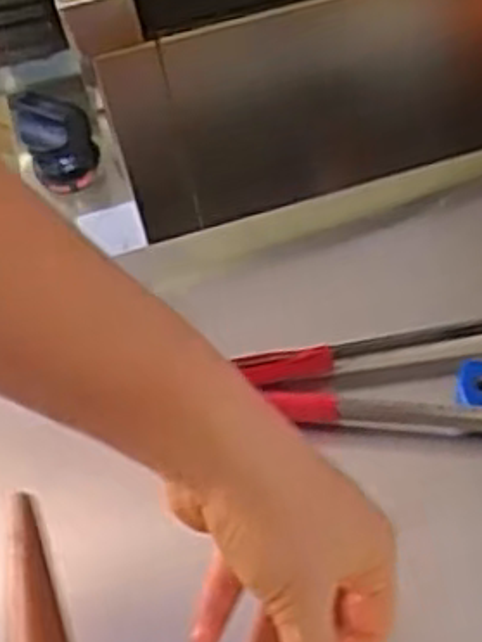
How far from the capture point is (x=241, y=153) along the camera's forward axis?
0.695 m

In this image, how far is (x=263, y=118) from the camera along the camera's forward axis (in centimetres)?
67.9

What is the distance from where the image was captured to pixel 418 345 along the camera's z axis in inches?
22.93

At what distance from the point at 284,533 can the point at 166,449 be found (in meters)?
0.052

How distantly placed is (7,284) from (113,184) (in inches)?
21.05

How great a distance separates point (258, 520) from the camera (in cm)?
35.9

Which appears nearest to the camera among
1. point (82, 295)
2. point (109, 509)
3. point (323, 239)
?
point (82, 295)

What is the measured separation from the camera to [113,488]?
60.51 inches

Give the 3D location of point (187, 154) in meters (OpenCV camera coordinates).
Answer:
(-0.036, -0.112, 0.687)

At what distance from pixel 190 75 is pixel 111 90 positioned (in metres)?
0.050

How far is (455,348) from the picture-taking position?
0.586 meters

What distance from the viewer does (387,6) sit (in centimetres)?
63.5

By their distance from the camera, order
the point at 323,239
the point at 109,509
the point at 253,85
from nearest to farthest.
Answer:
the point at 253,85 < the point at 323,239 < the point at 109,509

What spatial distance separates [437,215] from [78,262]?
1.573 ft

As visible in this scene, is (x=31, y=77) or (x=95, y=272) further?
(x=31, y=77)

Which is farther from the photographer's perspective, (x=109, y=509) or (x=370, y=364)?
(x=109, y=509)

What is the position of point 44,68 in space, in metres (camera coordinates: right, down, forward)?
(-0.158, -0.203, 0.831)

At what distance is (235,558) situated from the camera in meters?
0.367

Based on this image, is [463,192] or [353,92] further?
[463,192]

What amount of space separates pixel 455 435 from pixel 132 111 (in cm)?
28.6

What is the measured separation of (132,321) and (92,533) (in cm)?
119.4

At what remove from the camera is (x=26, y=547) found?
0.423 metres

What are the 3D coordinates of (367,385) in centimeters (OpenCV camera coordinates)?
(7.5, 3.8, 60.0)
